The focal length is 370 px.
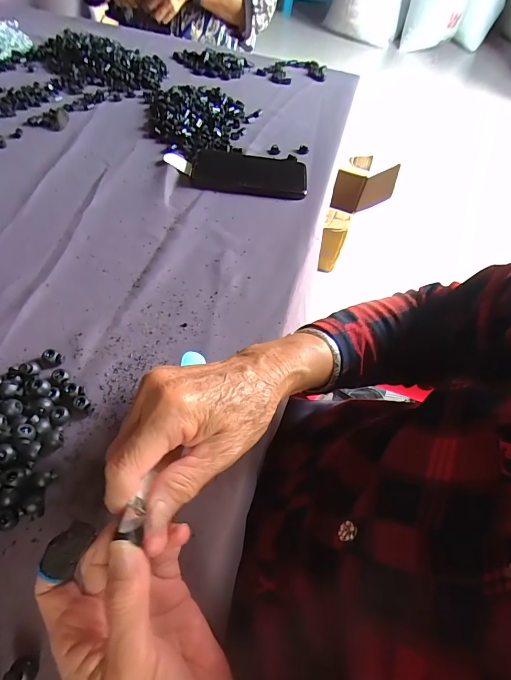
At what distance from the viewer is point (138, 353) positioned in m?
0.360

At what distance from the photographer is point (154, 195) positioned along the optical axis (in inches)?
19.72

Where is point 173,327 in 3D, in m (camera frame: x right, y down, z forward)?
(-0.087, -0.012, 0.383)

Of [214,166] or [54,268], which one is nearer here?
[54,268]

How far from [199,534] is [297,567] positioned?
8.1cm

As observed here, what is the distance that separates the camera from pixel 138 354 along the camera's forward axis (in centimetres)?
36.0

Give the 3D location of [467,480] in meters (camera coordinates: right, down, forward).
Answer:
(0.116, 0.078, 0.203)

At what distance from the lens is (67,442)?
30.3 centimetres

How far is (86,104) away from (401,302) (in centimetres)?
61.4

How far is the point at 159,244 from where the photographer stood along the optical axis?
0.451 m

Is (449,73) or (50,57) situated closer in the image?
(50,57)

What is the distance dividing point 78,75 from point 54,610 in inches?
31.81

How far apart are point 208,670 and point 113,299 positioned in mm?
333

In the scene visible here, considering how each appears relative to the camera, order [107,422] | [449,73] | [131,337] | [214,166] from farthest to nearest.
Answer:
1. [449,73]
2. [214,166]
3. [131,337]
4. [107,422]

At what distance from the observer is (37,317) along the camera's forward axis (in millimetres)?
369

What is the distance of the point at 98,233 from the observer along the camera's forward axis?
1.495 feet

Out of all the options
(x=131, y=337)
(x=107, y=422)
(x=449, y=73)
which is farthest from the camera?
(x=449, y=73)

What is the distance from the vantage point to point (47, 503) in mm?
271

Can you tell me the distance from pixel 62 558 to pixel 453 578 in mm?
206

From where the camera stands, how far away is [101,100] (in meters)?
0.646

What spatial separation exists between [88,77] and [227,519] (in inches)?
30.44

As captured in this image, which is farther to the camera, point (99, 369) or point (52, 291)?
point (52, 291)

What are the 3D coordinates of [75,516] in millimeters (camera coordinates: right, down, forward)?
(-140, 137, 271)
